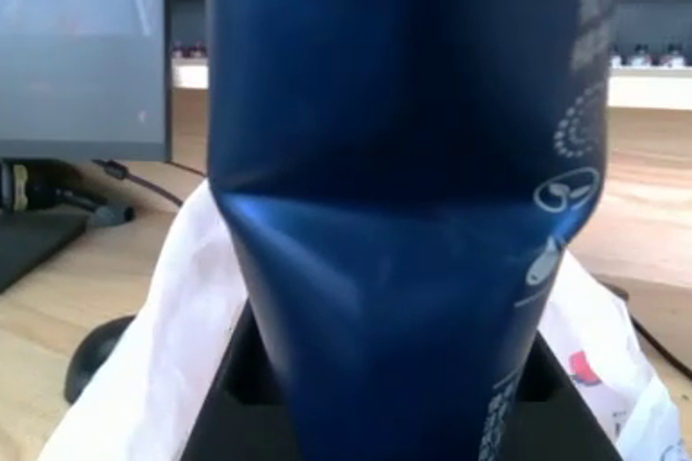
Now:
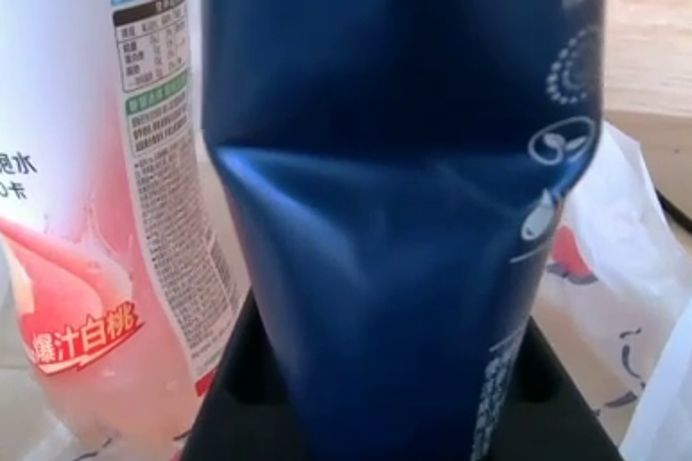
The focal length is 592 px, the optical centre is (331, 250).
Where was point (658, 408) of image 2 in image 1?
[627, 444]
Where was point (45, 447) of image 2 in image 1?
hidden
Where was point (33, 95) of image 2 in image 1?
hidden
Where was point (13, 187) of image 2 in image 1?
hidden
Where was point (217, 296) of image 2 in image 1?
hidden
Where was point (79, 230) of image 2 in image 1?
hidden
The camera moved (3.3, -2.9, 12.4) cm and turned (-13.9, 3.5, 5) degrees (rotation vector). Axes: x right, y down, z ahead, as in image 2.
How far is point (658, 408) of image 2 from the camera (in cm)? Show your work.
Same point in image 1: (627, 444)
Lens distortion: small
Without the rotation = (627, 444) rotated by (13.9, -3.5, -5) degrees = (580, 268)
Parallax in y = 268 - 408 = -140 px
Pixels from centre = 268 - 250 = 18 px
Depth = (focal length × move down - pixels from centre × move ahead) / parallax = (592 × (-2.9) - 18 × 12.4) / (-140) = (-1716.8 - 223.2) / (-140) = -1940 / (-140) = 13.9 cm
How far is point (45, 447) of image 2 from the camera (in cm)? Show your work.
Same point in image 1: hidden, so can't triangulate
Estimated depth ≈ 19.2 cm
